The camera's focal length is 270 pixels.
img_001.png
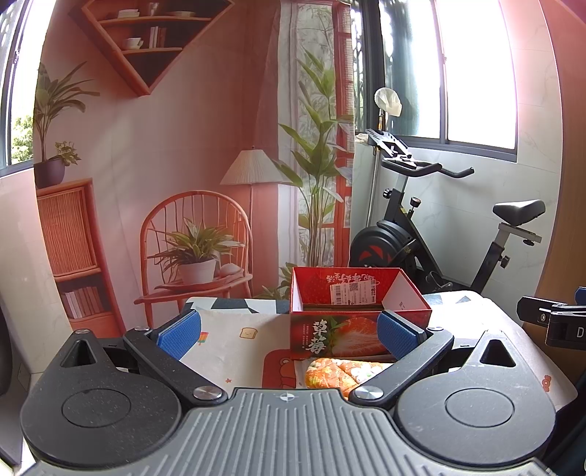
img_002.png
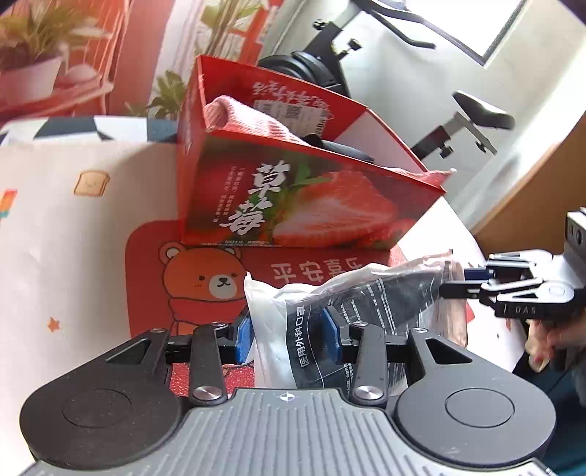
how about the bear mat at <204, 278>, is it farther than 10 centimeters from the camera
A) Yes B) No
A)
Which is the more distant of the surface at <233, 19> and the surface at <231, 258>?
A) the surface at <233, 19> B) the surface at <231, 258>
A)
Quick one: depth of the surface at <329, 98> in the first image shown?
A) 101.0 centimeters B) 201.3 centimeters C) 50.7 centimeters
A)
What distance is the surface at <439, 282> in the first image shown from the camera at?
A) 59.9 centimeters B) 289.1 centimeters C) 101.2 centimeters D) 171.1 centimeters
C)
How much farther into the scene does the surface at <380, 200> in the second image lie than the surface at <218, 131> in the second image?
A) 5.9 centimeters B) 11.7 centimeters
B)
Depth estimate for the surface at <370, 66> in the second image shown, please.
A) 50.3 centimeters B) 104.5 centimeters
B)
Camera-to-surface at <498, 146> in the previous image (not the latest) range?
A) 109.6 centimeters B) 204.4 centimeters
A)
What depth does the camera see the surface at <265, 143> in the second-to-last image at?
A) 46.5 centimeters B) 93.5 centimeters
B)
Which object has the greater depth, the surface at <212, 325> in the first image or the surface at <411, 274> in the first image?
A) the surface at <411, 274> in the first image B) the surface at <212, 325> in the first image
A)
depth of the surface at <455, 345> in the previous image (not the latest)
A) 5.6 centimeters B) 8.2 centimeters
B)
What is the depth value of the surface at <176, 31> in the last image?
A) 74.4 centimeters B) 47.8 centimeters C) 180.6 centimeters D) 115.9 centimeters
B)
